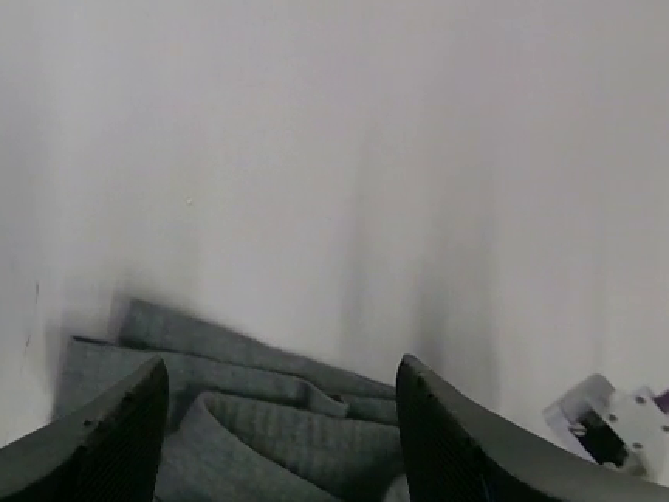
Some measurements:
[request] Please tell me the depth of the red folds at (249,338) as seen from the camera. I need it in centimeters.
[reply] not in view
